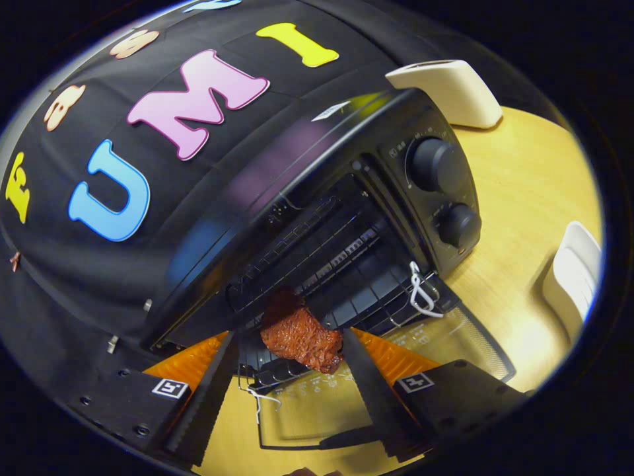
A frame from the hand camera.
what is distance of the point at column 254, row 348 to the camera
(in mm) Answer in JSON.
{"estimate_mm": 234}
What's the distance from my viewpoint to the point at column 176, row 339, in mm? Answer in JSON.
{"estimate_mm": 157}
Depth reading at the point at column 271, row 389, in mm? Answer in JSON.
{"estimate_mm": 197}
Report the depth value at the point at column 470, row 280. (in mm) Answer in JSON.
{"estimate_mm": 170}
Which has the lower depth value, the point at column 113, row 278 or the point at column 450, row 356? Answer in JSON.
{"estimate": "point at column 450, row 356"}
